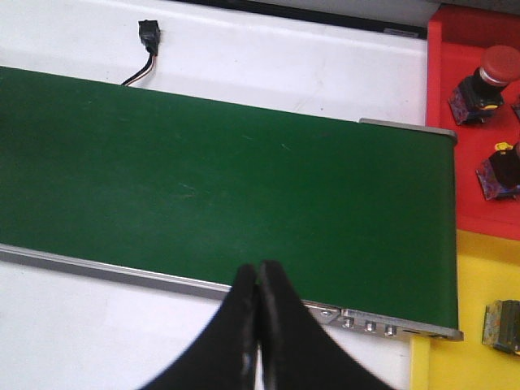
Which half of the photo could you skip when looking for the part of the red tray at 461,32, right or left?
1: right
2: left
2
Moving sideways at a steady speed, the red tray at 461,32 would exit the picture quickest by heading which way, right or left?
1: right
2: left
1
